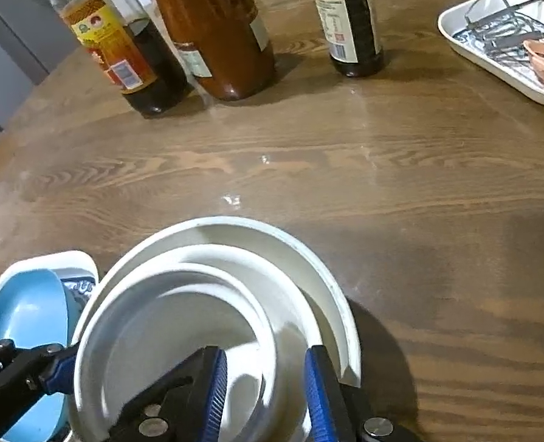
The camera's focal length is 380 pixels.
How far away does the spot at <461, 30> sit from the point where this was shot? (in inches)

10.7 inches

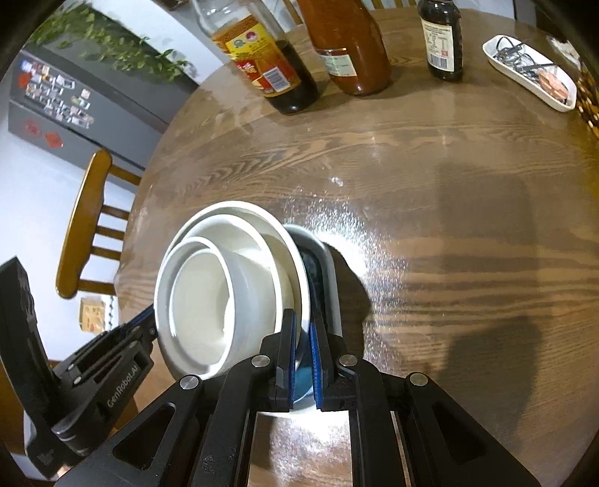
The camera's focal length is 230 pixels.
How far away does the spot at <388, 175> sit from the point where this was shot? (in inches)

7.0 inches

